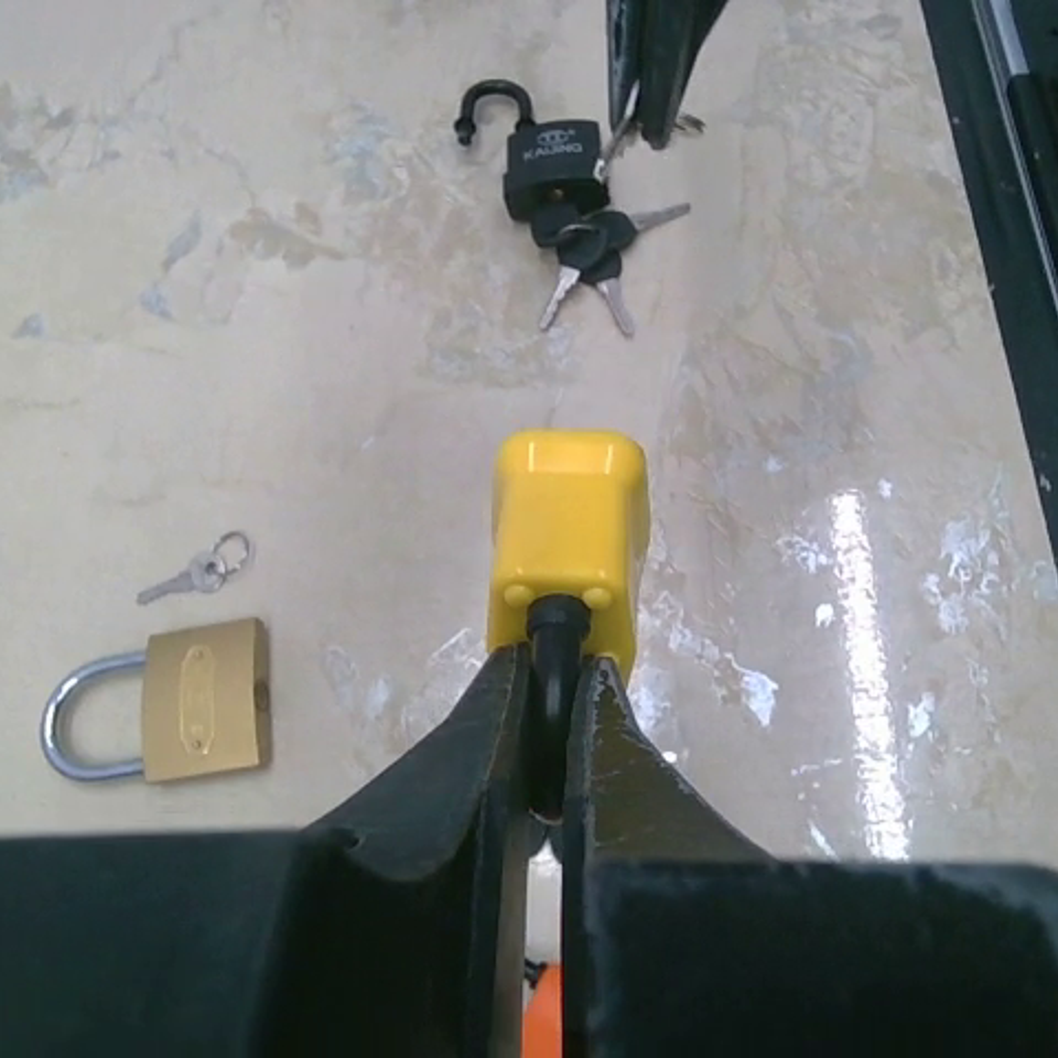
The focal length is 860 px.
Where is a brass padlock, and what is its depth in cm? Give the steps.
Pixel: (206, 726)
Endpoints: (43, 725), (268, 690)
Apparent size = √((268 - 43)² + (725 - 690)²) = 228 px
Real size ≈ 10.3 cm
Distance from the camera = focal length × real size / apparent size = 860 × 10.3 / 228 = 38.9 cm
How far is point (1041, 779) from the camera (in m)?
0.356
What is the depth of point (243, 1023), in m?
0.035
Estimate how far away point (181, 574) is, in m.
0.411
